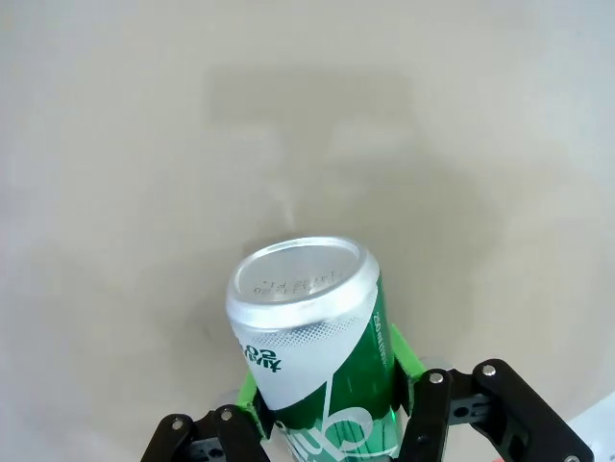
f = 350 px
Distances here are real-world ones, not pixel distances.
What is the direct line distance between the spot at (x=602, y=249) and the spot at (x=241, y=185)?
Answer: 22.9 centimetres
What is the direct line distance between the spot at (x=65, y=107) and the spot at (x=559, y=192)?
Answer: 24.7 centimetres
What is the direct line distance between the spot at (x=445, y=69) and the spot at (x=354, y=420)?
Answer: 14.2 centimetres
